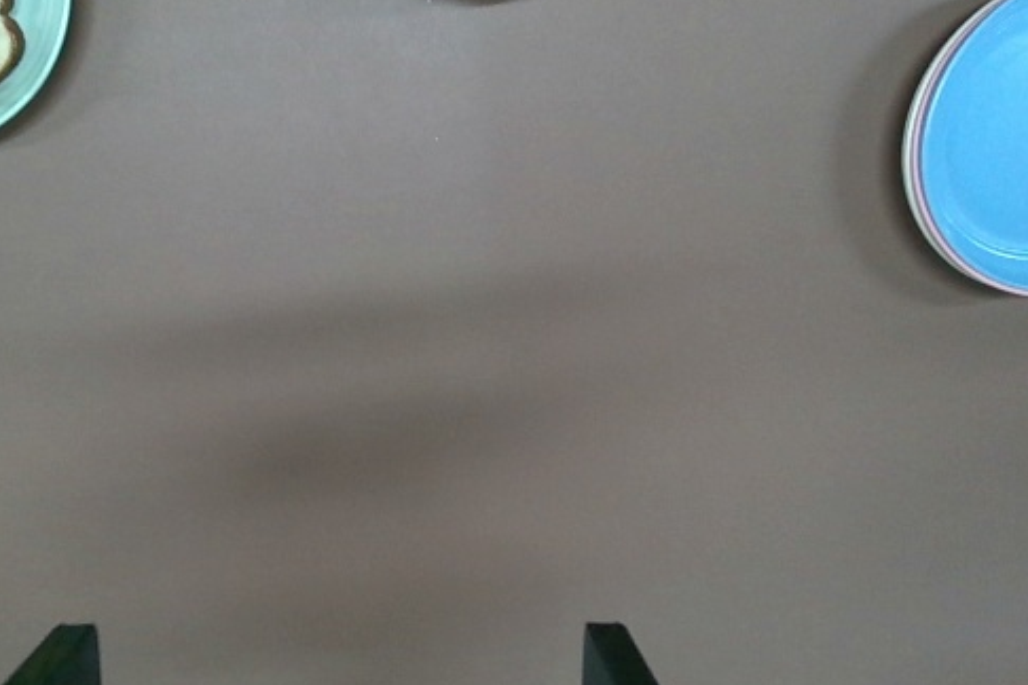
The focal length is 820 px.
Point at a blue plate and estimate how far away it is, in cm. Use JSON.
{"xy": [993, 138], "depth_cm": 52.4}
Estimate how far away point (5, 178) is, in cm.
50.7
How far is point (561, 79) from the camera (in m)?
0.510
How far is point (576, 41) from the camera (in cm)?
50.6
